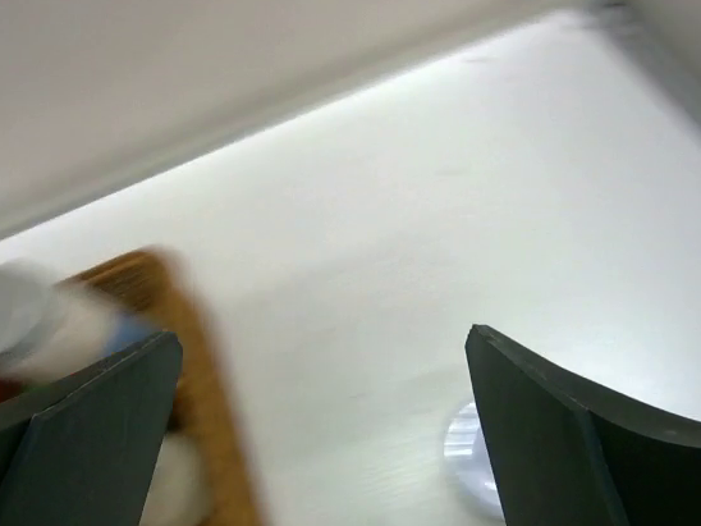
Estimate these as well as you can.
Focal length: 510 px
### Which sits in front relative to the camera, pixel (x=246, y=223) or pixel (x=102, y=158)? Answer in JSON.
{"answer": "pixel (x=246, y=223)"}

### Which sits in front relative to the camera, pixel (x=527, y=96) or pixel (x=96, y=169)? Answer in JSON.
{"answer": "pixel (x=527, y=96)"}

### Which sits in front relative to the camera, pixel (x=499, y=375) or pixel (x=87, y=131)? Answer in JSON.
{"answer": "pixel (x=499, y=375)"}

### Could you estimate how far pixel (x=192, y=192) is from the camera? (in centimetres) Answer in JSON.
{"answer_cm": 50.0}

